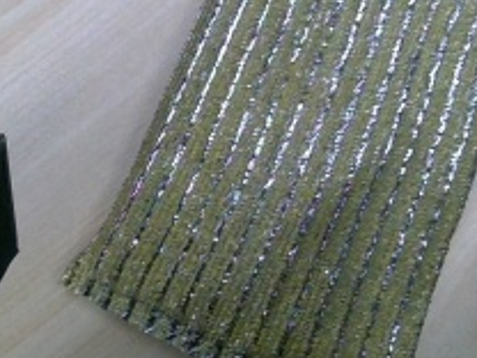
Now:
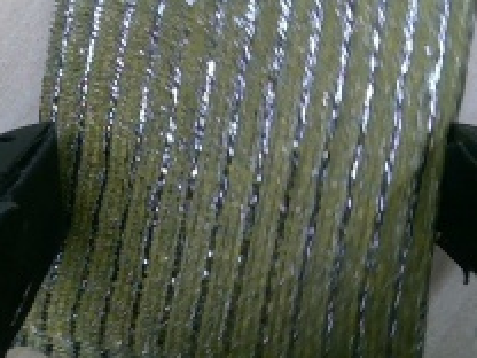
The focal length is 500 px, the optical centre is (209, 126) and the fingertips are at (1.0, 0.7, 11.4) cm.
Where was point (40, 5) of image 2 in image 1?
[144, 30]
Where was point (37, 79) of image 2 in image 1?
[137, 84]
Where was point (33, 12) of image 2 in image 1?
[137, 34]
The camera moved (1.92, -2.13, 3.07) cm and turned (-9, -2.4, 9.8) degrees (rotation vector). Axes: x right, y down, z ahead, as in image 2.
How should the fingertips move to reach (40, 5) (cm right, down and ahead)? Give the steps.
Same point in image 1: (144, 30)
Lens distortion: small
With the camera's turn undone = (144, 30) rotated by (9, 2.4, -9.8) degrees = (140, -42)
Shift in x = 140 - 40 = 100 px
Pixels from centre = 140 - 209 = -69 px
Depth = (focal length * move right - pixels from centre * move ahead) / shift = (500 * 1.92 - (-69) * 3.07) / 100 = (960 - (-211.83)) / 100 = 1171.83 / 100 = 11.7 cm
Right of the camera = (x - centre x) * depth / focal length = (40 - 209) * 11.7 / 500 = -4.0 cm
Down from the camera = (y - centre y) * depth / focal length = (5 - 126) * 11.7 / 500 = -2.8 cm
From the fingertips = (right, down, depth) - fingertips = (-4.0, -2.8, 11.7) - (1.0, 0.7, 11.4) = (-5.0, -3.5, 0.3) cm
Between the fingers? no
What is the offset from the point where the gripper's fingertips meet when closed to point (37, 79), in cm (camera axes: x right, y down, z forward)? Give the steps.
Same point in image 1: (137, 84)
Lens distortion: small
With the camera's turn undone = (137, 84) rotated by (9, 2.4, -9.8) degrees = (144, 16)
Shift in x = 144 - 37 = 107 px
Pixels from centre = 144 - 209 = -65 px
Depth = (focal length * move right - pixels from centre * move ahead) / shift = (500 * 1.92 - (-65) * 3.07) / 107 = (960 - (-199.55)) / 107 = 1159.55 / 107 = 10.8 cm
Right of the camera = (x - centre x) * depth / focal length = (37 - 209) * 10.8 / 500 = -3.7 cm
Down from the camera = (y - centre y) * depth / focal length = (79 - 126) * 10.8 / 500 = -1.0 cm
From the fingertips = (right, down, depth) - fingertips = (-3.7, -1.0, 10.8) - (1.0, 0.7, 11.4) = (-4.7, -1.7, -0.6) cm
Between the fingers? no
